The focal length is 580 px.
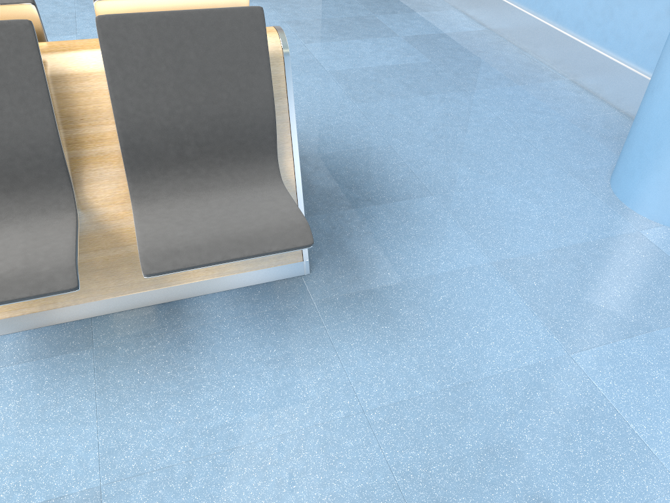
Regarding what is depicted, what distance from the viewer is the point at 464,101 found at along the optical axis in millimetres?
3445

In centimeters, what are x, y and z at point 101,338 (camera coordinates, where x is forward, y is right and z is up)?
(189, -76, -28)

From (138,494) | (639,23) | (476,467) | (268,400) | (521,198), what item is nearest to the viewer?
(138,494)

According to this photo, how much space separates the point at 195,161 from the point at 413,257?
921mm

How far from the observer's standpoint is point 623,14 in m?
3.33

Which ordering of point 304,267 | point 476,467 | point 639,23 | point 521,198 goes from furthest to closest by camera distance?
point 639,23
point 521,198
point 304,267
point 476,467

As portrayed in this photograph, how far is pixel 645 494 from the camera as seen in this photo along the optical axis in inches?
61.3

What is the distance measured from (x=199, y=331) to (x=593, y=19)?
3096mm

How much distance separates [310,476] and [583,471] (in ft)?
2.47

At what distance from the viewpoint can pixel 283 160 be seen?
2017mm

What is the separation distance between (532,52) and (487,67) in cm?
46

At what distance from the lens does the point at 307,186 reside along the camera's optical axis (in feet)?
8.69

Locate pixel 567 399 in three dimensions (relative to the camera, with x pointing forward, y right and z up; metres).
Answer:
(1.79, 0.72, -0.45)

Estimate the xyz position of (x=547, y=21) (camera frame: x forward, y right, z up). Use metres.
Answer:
(3.92, 1.44, 1.55)

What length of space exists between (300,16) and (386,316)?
326cm

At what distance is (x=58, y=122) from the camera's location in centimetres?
175

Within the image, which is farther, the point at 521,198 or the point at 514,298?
the point at 521,198

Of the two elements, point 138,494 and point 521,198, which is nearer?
point 138,494

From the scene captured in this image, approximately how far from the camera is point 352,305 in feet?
6.77

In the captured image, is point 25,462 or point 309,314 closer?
point 25,462

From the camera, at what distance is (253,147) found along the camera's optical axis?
1920mm

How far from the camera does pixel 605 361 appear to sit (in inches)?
75.4

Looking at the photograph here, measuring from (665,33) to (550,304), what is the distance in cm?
194
